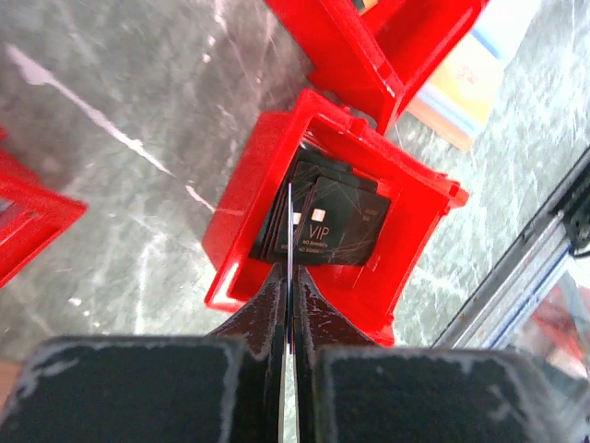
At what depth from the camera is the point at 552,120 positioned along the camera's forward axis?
0.379 meters

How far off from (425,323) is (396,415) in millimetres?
385

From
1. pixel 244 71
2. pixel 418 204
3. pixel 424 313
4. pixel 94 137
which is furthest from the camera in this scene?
pixel 424 313

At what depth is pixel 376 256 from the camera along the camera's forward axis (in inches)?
12.33

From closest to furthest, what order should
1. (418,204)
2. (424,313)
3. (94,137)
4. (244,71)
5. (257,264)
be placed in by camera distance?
(94,137), (244,71), (257,264), (418,204), (424,313)

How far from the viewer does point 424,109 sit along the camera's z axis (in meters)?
0.291

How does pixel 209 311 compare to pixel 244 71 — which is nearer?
pixel 244 71

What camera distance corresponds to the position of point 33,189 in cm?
15.5

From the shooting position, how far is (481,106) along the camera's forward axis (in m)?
0.304

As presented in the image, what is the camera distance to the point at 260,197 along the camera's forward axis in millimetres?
178

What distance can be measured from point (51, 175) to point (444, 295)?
0.366 m

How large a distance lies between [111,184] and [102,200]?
1.1 cm

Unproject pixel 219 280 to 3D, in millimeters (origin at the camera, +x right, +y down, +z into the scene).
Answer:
(-37, 28, 180)

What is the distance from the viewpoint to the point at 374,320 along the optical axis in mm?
277

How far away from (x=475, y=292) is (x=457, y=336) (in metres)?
0.056

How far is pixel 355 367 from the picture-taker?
0.118 ft

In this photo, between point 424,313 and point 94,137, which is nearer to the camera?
point 94,137

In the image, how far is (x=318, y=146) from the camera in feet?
0.871

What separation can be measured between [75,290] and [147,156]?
0.097 meters

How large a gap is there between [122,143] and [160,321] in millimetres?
125

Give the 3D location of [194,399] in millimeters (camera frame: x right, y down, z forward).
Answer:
(-10, 17, 35)

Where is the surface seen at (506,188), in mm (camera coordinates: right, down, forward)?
(224, -37, 378)

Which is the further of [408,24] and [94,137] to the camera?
[408,24]
